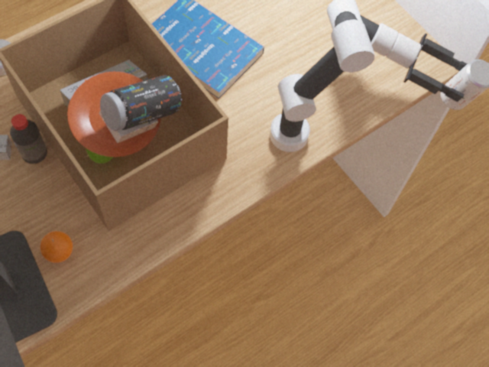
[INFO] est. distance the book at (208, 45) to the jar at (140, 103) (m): 0.35
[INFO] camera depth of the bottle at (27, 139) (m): 1.37
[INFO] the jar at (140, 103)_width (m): 0.08
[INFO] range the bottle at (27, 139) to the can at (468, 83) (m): 0.92
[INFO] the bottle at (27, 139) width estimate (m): 0.06
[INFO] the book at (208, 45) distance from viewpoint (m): 1.58
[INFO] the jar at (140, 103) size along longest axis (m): 0.16
